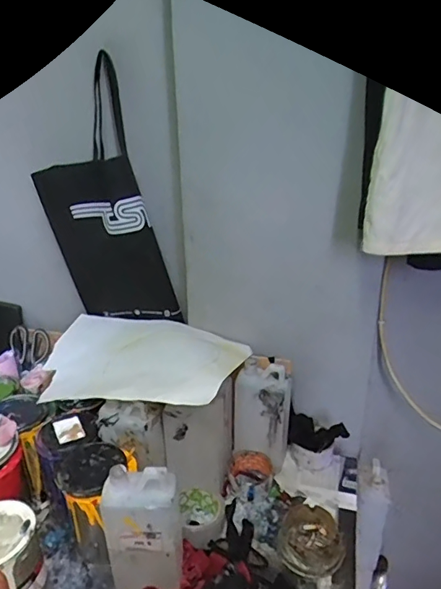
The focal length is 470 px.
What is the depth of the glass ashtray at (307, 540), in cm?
74.4
